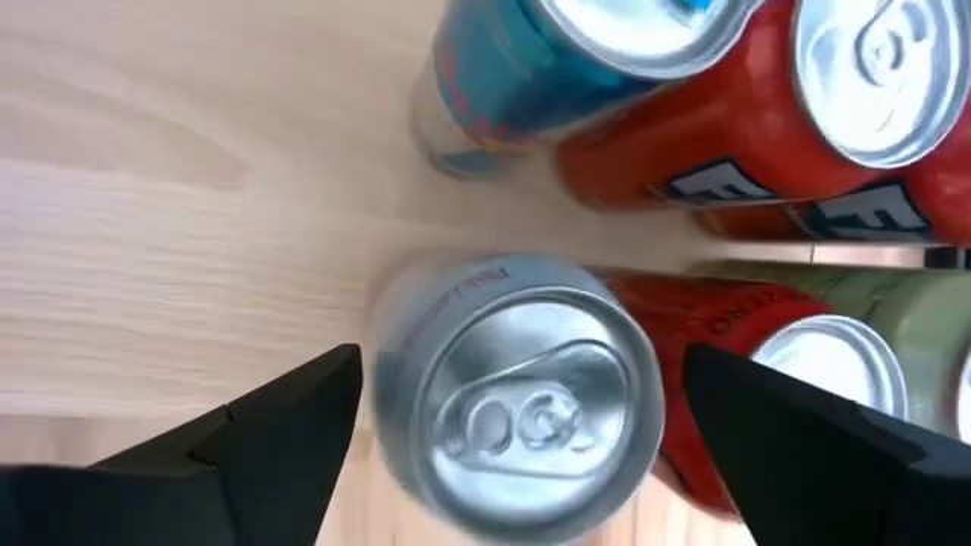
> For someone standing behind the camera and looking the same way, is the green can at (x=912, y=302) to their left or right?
Right
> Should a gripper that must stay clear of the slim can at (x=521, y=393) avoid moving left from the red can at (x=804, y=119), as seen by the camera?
Yes
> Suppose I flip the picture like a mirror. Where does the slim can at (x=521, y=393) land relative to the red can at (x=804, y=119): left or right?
Right
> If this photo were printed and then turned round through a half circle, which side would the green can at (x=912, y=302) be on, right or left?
Left
